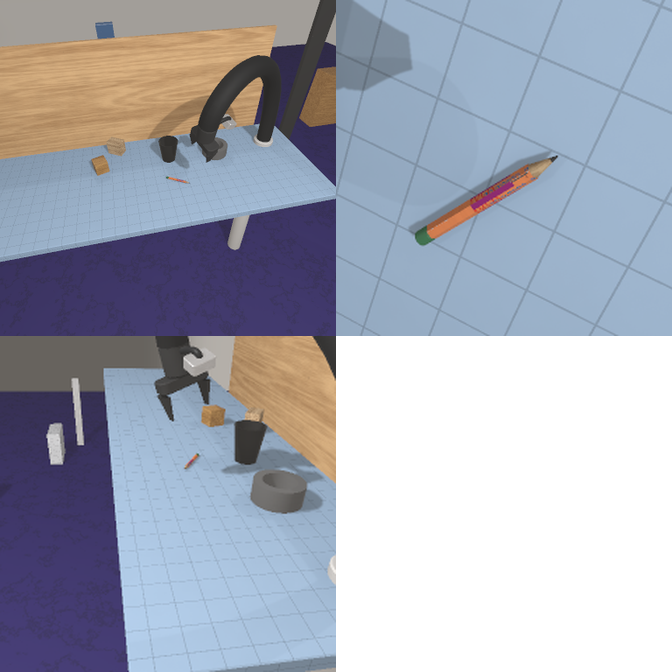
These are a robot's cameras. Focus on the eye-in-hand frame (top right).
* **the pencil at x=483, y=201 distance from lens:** 11.9 inches
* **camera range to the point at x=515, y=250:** 12.5 inches
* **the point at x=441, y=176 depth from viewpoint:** 12.4 inches
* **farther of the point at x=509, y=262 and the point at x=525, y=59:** the point at x=509, y=262
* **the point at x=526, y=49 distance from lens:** 10.8 inches
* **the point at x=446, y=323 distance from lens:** 13.9 inches
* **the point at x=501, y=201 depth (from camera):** 12.2 inches
